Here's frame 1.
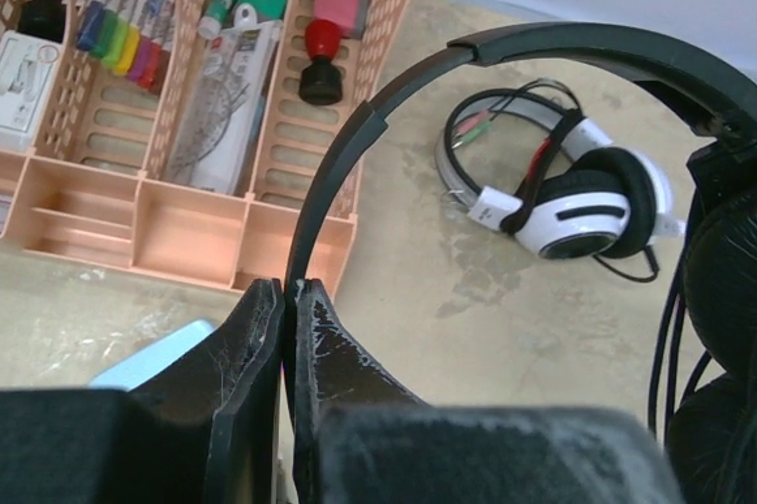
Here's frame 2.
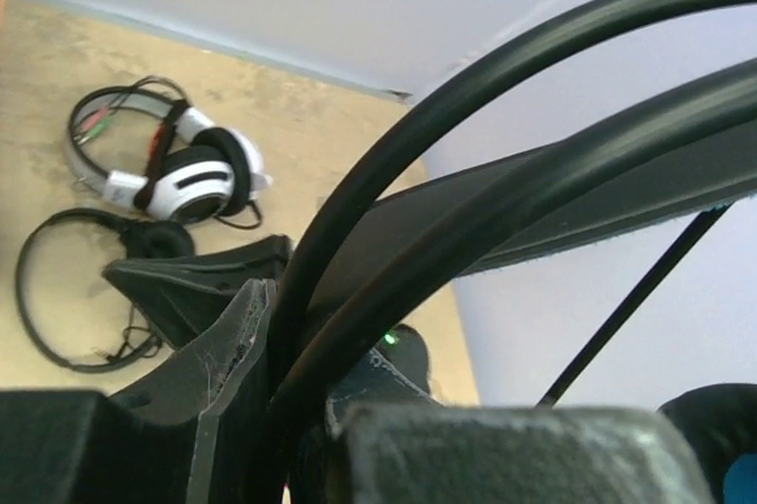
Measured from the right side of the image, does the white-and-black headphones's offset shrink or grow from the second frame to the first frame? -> Shrink.
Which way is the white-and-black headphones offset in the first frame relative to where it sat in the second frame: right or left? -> Right.
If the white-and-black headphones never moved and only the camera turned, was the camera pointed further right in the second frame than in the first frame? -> Yes.
